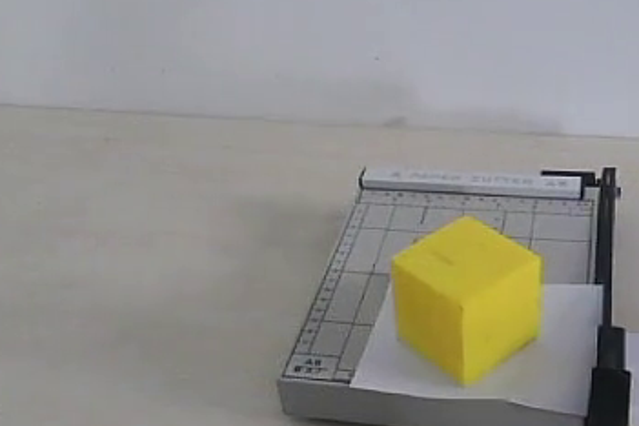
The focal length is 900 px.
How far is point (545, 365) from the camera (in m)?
0.516
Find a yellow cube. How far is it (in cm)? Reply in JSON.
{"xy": [468, 284], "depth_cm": 48.3}
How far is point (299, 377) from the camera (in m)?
0.525
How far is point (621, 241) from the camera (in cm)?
66.7
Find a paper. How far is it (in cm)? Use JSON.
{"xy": [545, 375], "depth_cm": 51.0}
